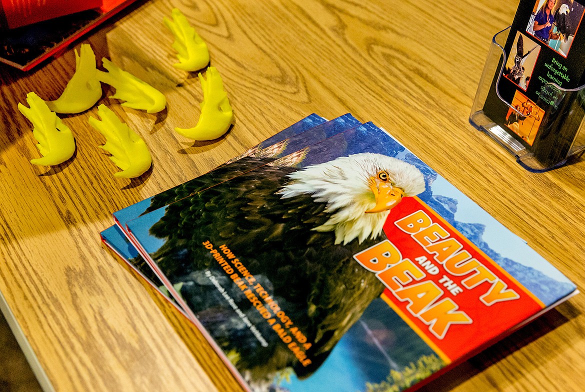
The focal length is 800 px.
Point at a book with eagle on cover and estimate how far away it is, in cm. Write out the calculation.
Location: (216, 176)
Edges: (112, 248), (347, 113)
Apparent size = sqrt((347 - 112)^2 + (248 - 113)^2) = 271 px
Actual size ≈ 20.7 cm
Depth = focal length * actual size / apparent size = 800 * 20.7 / 271 = 61.1 cm
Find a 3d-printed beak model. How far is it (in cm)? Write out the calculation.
Location: (211, 110)
Edges: (205, 140), (216, 69)
Apparent size = sqrt((216 - 205)^2 + (140 - 69)^2) = 72 px
Actual size ≈ 5.8 cm
Depth = focal length * actual size / apparent size = 800 * 5.8 / 72 = 64.4 cm
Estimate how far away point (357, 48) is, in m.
0.74
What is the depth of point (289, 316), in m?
0.52
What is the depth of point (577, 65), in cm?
56.8
